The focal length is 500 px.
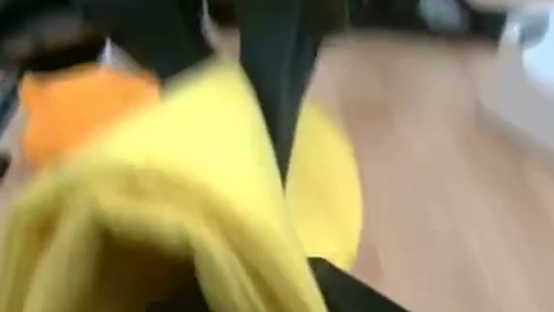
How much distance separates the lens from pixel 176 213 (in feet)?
0.242

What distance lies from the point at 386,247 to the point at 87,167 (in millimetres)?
282

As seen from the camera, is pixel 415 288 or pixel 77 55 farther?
pixel 415 288

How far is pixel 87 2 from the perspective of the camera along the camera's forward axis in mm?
148

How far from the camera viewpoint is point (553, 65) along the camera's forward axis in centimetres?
50.6

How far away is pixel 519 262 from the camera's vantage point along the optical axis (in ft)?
1.123

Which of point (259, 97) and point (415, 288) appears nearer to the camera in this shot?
point (259, 97)

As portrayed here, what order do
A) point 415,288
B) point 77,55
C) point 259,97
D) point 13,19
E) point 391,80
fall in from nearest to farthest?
1. point 259,97
2. point 13,19
3. point 77,55
4. point 415,288
5. point 391,80

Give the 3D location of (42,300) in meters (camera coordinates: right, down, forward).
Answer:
(-0.039, 0.024, 0.077)

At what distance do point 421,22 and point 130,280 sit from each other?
0.555 metres

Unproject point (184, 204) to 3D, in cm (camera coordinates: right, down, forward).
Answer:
(-1.4, 0.7, 7.4)

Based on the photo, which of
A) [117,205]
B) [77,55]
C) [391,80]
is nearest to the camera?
[117,205]

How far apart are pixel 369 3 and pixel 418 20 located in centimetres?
5.6

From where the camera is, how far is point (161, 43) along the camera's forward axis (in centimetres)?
14.7

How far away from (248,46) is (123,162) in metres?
0.075

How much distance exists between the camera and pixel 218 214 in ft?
0.242

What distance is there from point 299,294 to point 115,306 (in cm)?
3.2

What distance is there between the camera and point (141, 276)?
7.9 centimetres

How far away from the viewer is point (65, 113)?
300mm

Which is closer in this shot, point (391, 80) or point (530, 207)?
point (530, 207)

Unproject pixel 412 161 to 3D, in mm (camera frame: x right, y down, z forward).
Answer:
(105, 5, 408)

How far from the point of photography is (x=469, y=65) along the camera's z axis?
1.791 feet
